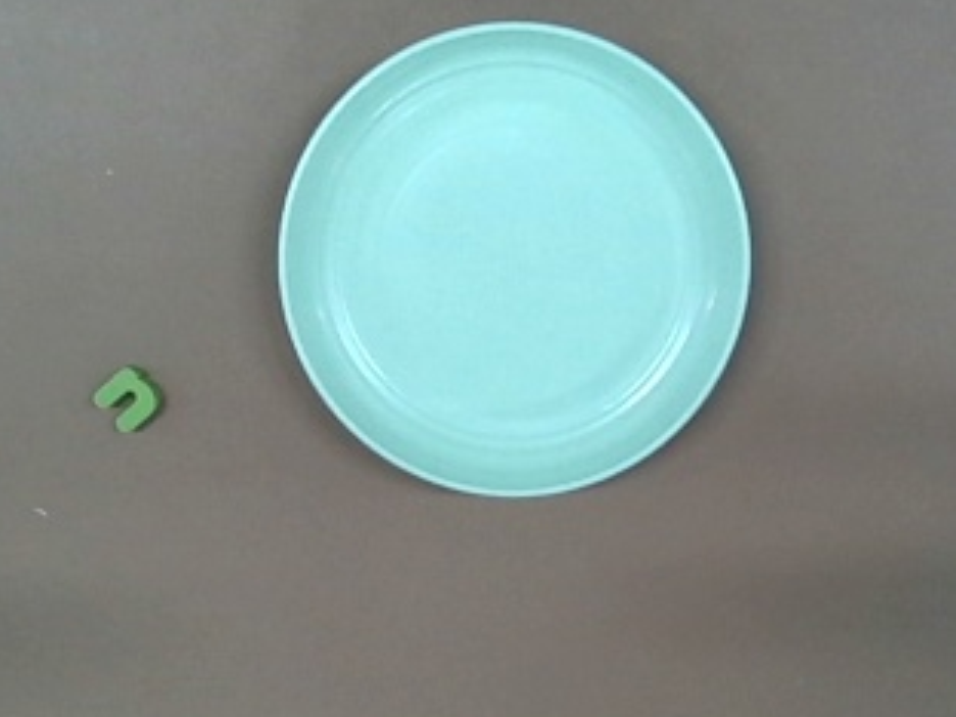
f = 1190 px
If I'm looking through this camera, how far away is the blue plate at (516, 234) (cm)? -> 51.7cm
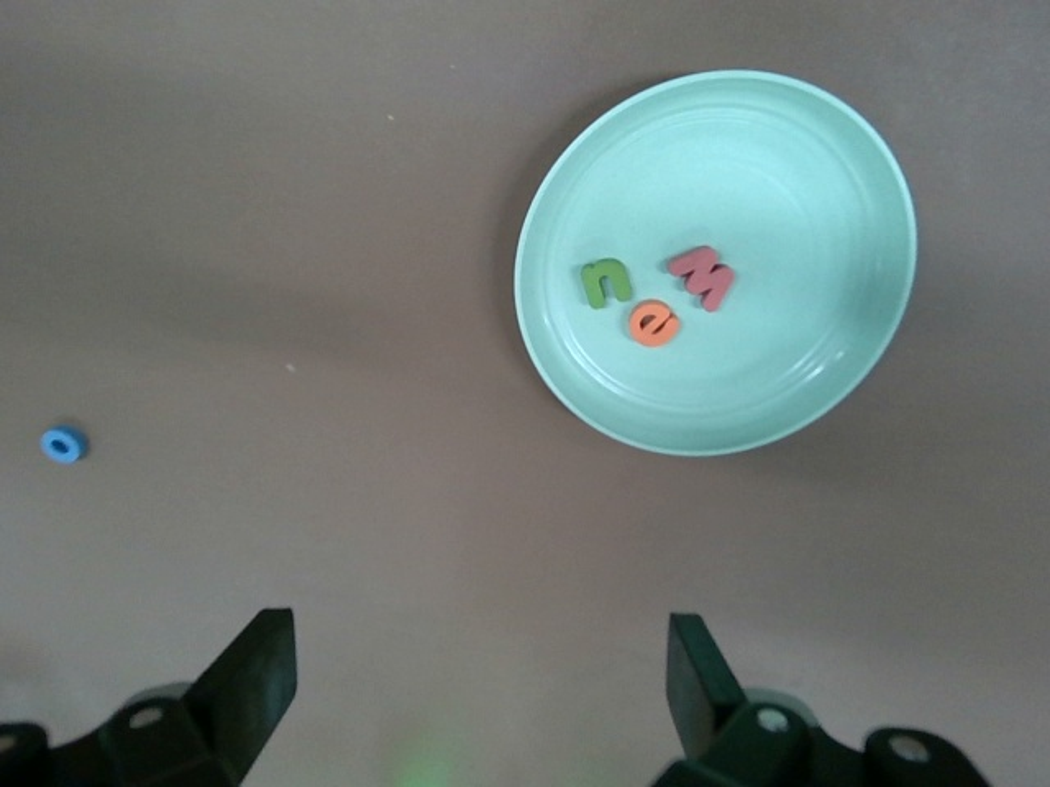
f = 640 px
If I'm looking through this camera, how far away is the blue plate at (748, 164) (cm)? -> 31.3cm
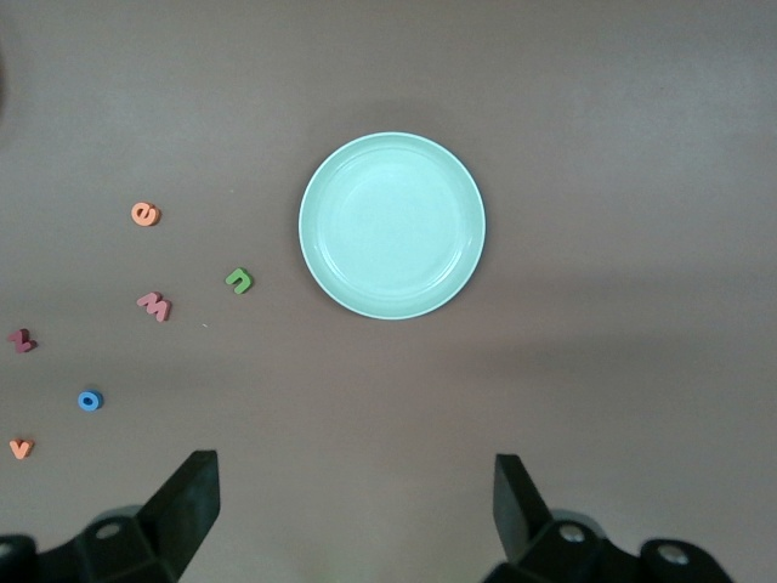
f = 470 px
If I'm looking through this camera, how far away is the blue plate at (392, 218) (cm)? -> 51.8cm
